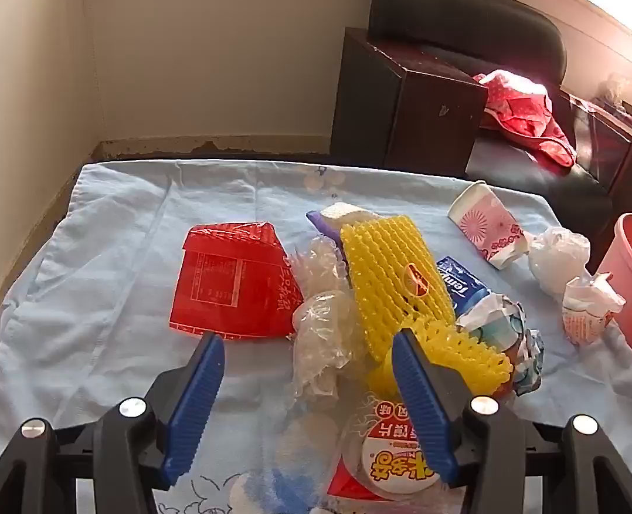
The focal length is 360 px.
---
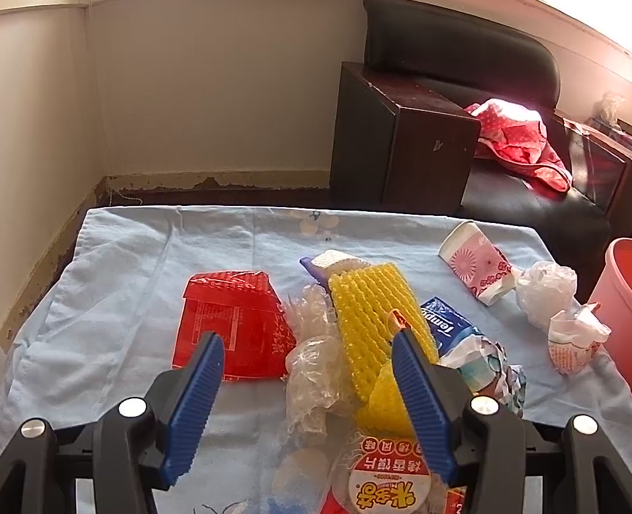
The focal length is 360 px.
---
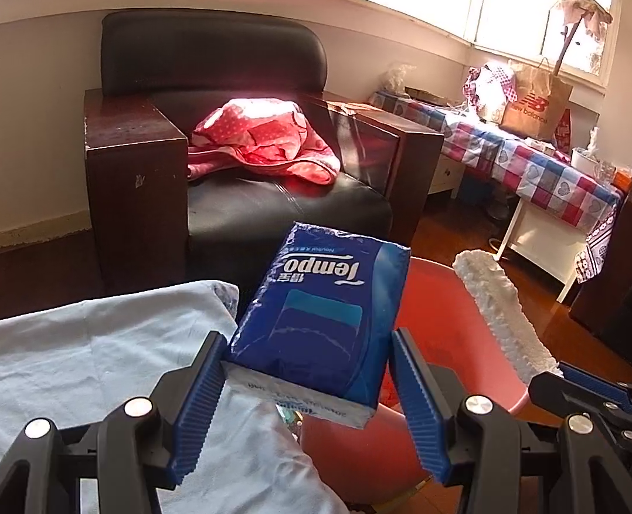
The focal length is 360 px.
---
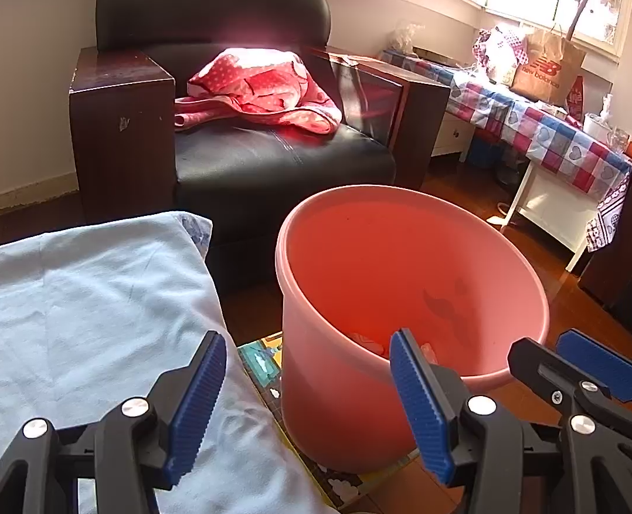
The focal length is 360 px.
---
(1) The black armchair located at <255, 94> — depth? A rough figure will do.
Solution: 88 cm or so.
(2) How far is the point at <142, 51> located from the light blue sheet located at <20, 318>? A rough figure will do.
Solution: I'd say 92 cm.
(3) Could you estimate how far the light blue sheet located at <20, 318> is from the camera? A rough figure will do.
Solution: Roughly 20 cm from the viewpoint.
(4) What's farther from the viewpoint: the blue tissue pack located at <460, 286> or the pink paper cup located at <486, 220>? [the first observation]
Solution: The pink paper cup lies farther out.
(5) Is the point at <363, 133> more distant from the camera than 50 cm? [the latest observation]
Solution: Yes.
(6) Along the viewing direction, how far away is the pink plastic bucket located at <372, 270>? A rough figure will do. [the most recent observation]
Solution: I'd estimate 39 cm.
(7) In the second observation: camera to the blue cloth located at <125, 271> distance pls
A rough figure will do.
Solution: 30 cm from the camera.
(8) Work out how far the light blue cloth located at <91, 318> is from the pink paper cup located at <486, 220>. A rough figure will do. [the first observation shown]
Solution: approx 33 cm
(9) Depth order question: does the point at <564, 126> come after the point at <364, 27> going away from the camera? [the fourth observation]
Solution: No.
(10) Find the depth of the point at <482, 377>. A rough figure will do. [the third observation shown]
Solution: Close to 37 cm.
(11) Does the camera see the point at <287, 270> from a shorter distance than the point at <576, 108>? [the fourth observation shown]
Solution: Yes.
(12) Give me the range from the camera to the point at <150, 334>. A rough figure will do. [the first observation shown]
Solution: 21 cm or so.
